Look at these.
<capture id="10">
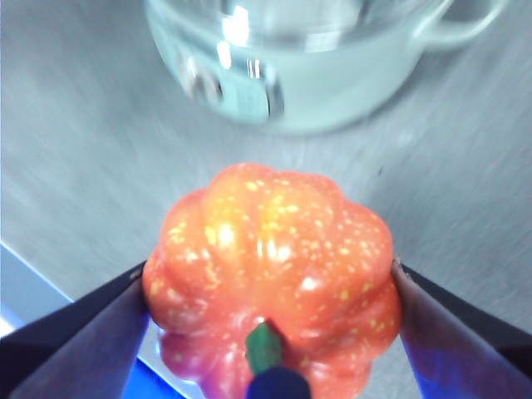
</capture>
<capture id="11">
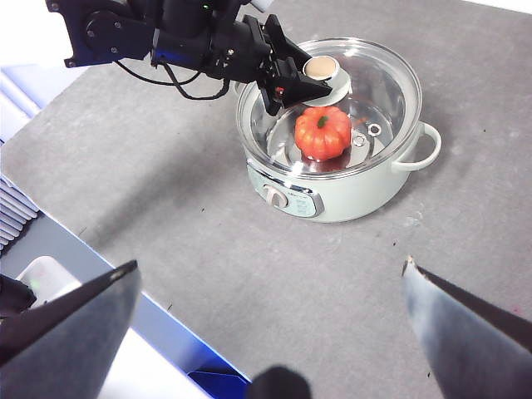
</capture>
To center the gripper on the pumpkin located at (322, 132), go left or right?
Right

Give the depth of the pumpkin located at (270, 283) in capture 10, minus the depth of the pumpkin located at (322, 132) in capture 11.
-40.4cm

